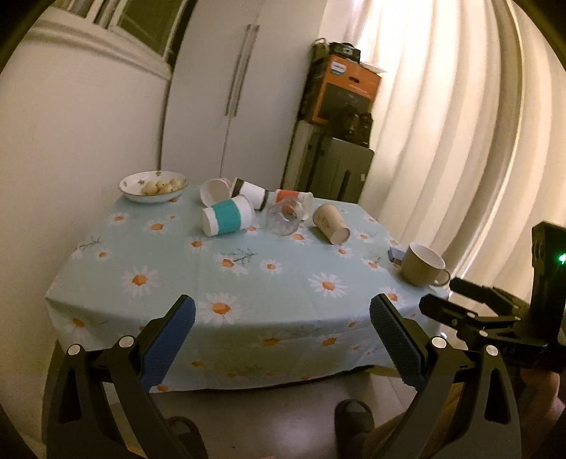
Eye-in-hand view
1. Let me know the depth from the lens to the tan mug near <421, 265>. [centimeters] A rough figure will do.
38 cm
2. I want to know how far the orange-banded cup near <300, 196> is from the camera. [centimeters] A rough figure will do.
53 cm
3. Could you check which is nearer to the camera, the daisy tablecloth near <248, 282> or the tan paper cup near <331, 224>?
the daisy tablecloth
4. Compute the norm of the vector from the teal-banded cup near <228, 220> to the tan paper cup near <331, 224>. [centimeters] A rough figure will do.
22 cm
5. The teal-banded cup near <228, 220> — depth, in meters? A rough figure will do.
0.40 m
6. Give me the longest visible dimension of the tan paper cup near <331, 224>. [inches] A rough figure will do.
4 in
